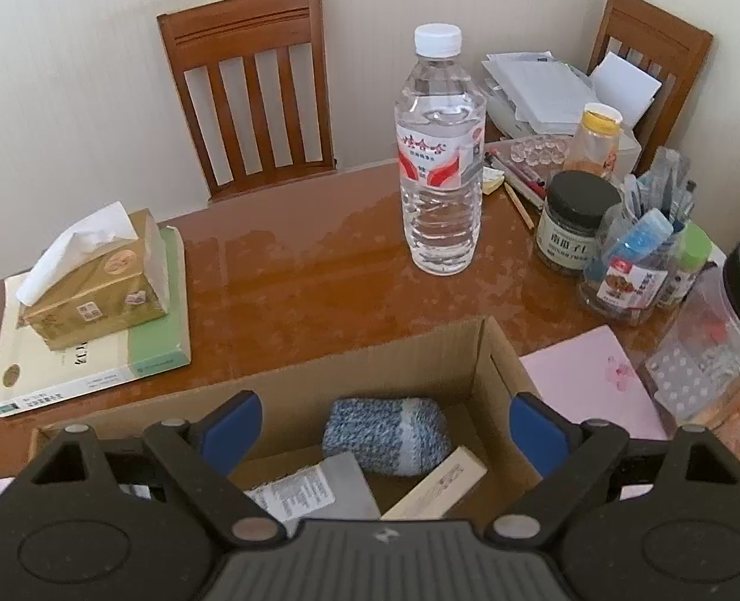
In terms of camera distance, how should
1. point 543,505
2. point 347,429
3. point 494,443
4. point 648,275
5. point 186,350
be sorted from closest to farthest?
point 543,505, point 347,429, point 494,443, point 648,275, point 186,350

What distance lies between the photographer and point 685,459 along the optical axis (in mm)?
70

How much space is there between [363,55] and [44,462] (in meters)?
1.16

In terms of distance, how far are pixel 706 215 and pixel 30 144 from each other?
5.975ft

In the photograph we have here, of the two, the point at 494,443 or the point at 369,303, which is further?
the point at 369,303

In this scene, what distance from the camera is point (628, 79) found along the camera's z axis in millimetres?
926

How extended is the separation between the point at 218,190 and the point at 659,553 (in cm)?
120.6

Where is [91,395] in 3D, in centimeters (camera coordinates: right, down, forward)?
(-25.4, 8.7, 34.2)

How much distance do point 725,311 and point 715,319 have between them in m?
0.01

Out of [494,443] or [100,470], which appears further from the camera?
[494,443]

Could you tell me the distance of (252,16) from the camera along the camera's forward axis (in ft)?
2.76

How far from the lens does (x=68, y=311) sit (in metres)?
0.32

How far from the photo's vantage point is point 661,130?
2.957ft

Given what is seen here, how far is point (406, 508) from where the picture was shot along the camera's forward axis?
238mm

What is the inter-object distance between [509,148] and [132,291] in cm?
46.3

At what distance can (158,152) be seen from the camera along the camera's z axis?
1.05 m

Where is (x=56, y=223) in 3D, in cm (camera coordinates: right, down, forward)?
(-94.3, -22.6, 107.7)

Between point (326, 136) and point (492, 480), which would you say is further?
point (326, 136)

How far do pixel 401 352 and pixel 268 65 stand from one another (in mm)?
961

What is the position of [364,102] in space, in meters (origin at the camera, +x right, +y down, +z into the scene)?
(-0.017, -0.536, 1.121)

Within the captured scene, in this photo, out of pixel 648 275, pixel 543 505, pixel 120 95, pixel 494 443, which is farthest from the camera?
pixel 120 95

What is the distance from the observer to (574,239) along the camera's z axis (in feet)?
1.20

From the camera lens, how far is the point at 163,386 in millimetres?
348
